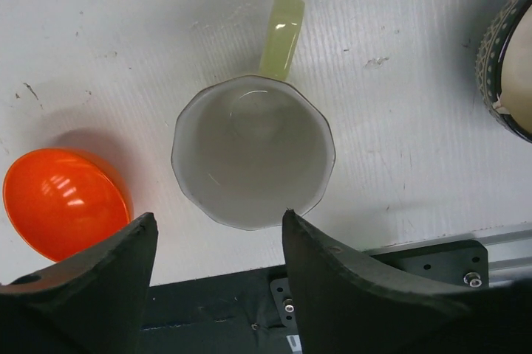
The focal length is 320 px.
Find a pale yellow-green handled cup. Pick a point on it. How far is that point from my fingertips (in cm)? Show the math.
Where the fingertips would meet: at (218, 218), depth ≈ 14.9 cm
Pale yellow-green handled cup: at (255, 147), depth ≈ 27.3 cm
Ahead = object depth − fingertip depth = 27.3 − 14.9 = 12.4 cm
Right of the fingertips ≈ 3.0 cm
Down from the fingertips ≈ -4.5 cm
Straight-line distance = √(ahead² + right² + down²) = √(12.4² + 3.0² + (-4.5)²) = 13.5 cm
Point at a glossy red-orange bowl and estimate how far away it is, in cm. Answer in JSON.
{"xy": [63, 203], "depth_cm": 29.5}
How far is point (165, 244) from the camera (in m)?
0.335
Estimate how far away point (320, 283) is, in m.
0.089
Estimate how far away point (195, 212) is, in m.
0.313
